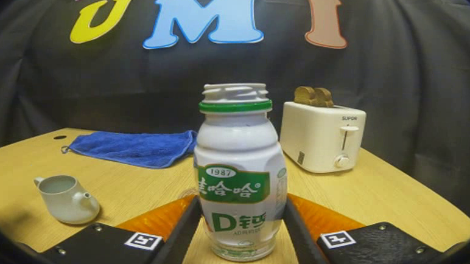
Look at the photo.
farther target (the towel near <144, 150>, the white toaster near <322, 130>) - The towel
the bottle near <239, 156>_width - 5.4cm
